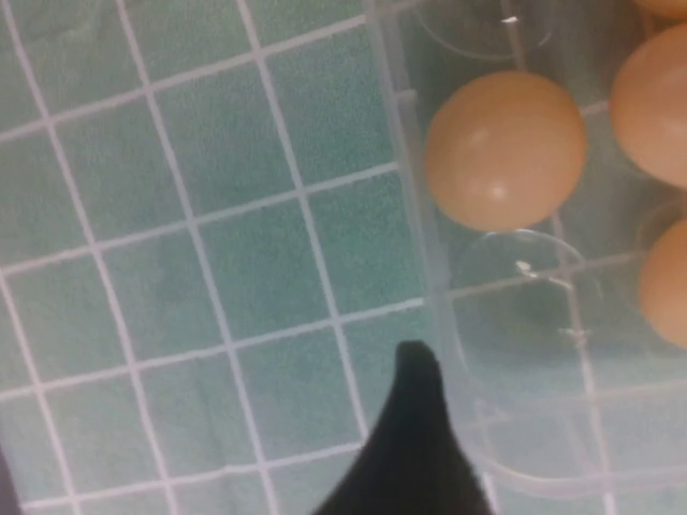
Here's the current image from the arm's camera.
Q1. Is the egg near (505, 150) further away from the camera than the spot at pixel (523, 48)?
A: No B: Yes
A1. A: No

Q2. What's the camera depth reading for the box wall near (413, 224)?
A: 42.8 cm B: 11.8 cm C: 22.5 cm
A2. C: 22.5 cm

Q3. Quick one: depth of the spot at pixel (629, 270)?
A: 14.5 cm B: 32.0 cm C: 9.8 cm D: 21.6 cm
A3. D: 21.6 cm

